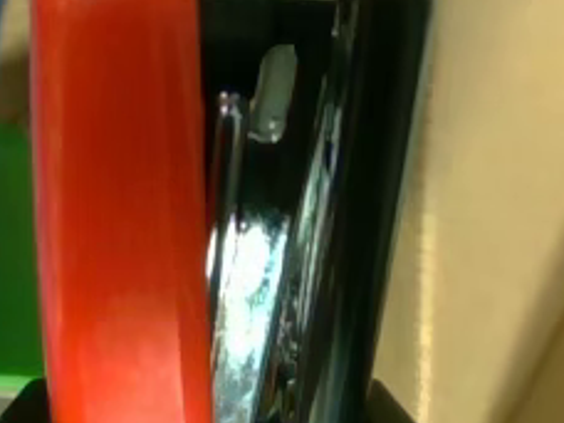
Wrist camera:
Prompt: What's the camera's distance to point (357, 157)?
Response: Seen from the camera, point (357, 157) lies at a depth of 2.7 in.

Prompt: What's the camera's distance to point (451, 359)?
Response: Seen from the camera, point (451, 359) lies at a depth of 5.9 in.

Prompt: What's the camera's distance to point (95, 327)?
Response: Seen from the camera, point (95, 327) lies at a depth of 2.7 in.

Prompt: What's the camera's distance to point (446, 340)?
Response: Seen from the camera, point (446, 340) lies at a depth of 5.7 in.

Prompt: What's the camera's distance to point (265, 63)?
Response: Seen from the camera, point (265, 63) lies at a depth of 2.7 in.

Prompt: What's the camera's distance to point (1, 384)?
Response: Seen from the camera, point (1, 384) lies at a depth of 4.6 in.

